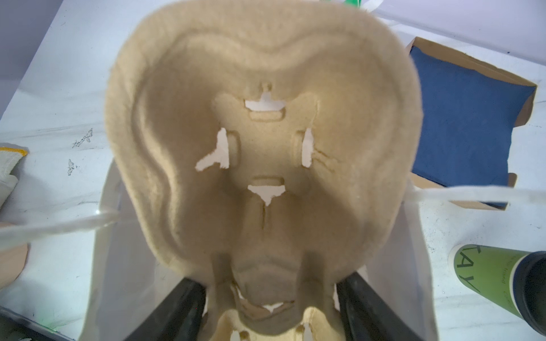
Query: What's the z-distance of the point at 217,90 from the camera? (Unit: cm)
Result: 7.1 centimeters
Query: What's the z-distance of the point at 91,190 from the camera? (Unit: cm)
Result: 34.9 centimeters
Query: What's the z-distance of the point at 143,138 from the camera? (Unit: cm)
Result: 6.0 centimeters
Query: What's the z-distance of the point at 105,16 from the camera? (Unit: cm)
Result: 40.2 centimeters
Query: What's the z-distance of the point at 365,92 from the camera? (Unit: cm)
Result: 6.1 centimeters
Query: What's the z-distance of the point at 43,85 from the camera? (Unit: cm)
Result: 38.2 centimeters
Query: Let me know the depth of the point at 442,12. (Unit: cm)
Result: 37.3 centimeters
Query: How far apart, point to point, are the point at 365,92 and the point at 143,138? (Unit: cm)
Result: 7.1 centimeters
